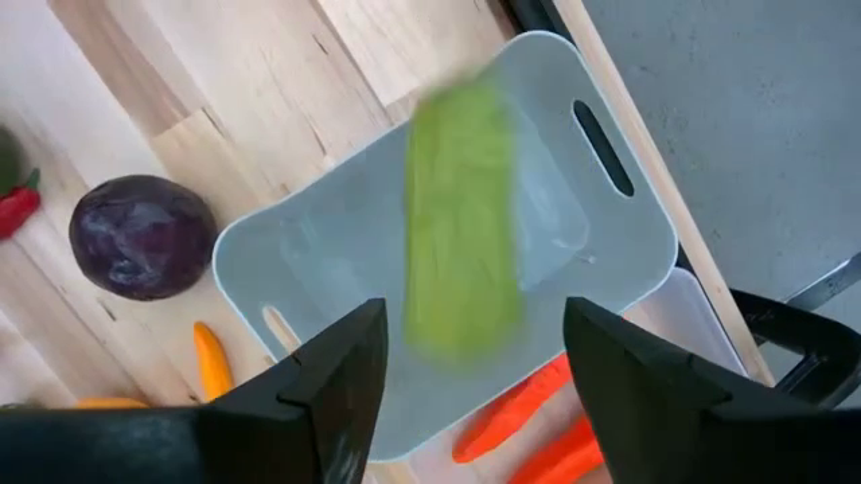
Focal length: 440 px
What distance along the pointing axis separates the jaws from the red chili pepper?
14.4 centimeters
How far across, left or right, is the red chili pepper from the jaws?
left 25.1 centimeters
